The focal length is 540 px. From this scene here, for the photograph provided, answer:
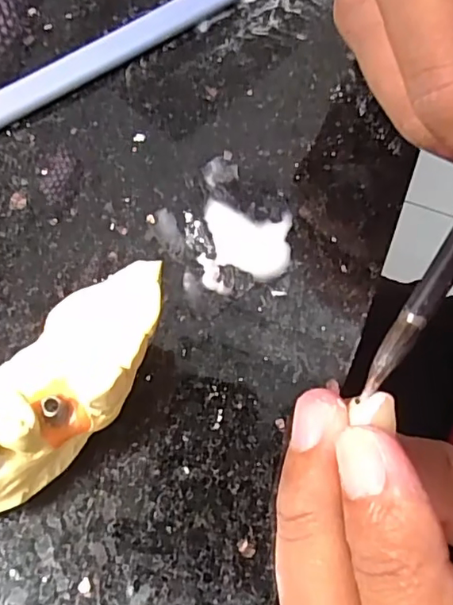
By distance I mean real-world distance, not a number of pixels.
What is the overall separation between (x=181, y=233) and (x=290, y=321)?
0.035 m

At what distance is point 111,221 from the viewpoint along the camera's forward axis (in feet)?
0.440

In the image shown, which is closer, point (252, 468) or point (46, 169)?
point (252, 468)

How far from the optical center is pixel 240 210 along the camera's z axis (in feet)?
0.450

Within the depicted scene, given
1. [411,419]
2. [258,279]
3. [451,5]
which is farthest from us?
[411,419]

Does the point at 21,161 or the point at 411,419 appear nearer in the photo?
the point at 21,161

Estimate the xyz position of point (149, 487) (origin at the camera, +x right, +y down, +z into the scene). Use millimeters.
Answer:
(-16, 38, 107)

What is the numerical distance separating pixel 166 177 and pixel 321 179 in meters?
0.039

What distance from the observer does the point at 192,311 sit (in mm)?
124

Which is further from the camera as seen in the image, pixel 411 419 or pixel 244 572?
pixel 411 419

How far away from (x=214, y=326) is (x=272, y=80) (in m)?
0.076

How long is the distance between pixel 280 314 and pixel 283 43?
0.086 metres

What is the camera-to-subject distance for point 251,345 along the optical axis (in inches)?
4.80

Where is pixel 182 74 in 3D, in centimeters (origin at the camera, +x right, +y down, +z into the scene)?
(-1.3, -6.2, 15.6)

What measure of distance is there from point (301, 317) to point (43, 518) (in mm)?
70

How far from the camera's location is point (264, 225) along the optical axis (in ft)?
0.445

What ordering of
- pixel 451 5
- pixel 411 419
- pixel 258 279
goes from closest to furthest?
pixel 451 5, pixel 258 279, pixel 411 419

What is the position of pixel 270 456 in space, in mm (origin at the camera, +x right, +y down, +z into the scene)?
(9, 32, 111)

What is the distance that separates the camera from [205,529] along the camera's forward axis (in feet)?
0.342

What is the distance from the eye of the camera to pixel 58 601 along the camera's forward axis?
97mm

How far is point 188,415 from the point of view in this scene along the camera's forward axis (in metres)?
0.114

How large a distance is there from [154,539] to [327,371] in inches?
1.99

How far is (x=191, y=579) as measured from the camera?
3.94 inches
